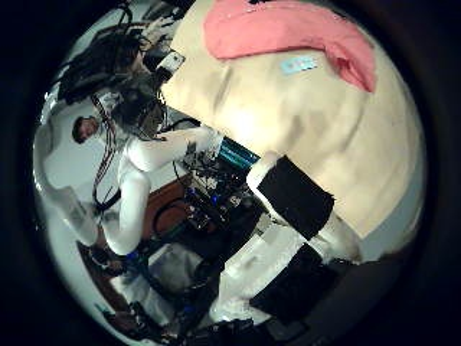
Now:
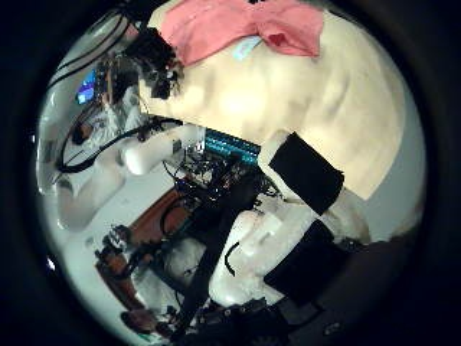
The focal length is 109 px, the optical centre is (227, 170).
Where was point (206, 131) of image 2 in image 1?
[223, 139]
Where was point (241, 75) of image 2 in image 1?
[277, 92]
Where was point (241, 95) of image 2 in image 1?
[272, 113]
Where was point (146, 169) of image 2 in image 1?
[153, 168]
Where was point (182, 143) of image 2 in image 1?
[197, 147]
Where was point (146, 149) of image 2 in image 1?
[157, 146]
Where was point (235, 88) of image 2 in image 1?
[268, 104]
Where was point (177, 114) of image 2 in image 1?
[197, 114]
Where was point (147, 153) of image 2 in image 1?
[158, 151]
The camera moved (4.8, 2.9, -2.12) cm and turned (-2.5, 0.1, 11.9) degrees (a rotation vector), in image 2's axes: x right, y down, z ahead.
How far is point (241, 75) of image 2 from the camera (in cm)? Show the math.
Match in image 1: (277, 92)
Lens distortion: too large to triangulate
Depth by eye ≈ 24.6 cm
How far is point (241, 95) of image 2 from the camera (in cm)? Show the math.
Match in image 1: (272, 113)
Lens distortion: too large to triangulate
Depth by eye ≈ 28.1 cm
